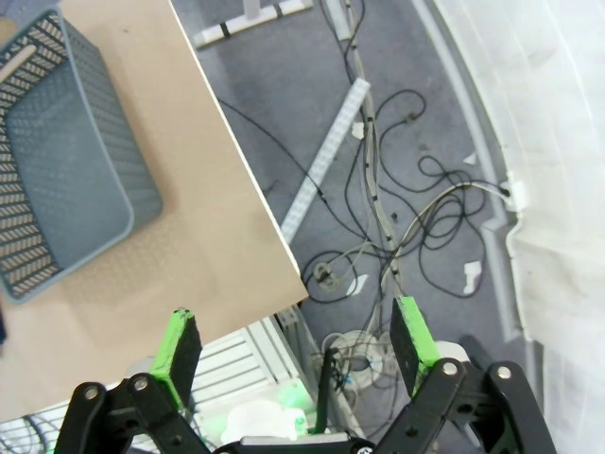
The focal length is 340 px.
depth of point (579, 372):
1.19 metres
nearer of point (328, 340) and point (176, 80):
point (176, 80)
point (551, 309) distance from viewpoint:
1.17 metres
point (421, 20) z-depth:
1.27 metres
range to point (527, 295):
1.33 metres
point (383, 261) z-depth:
1.42 metres
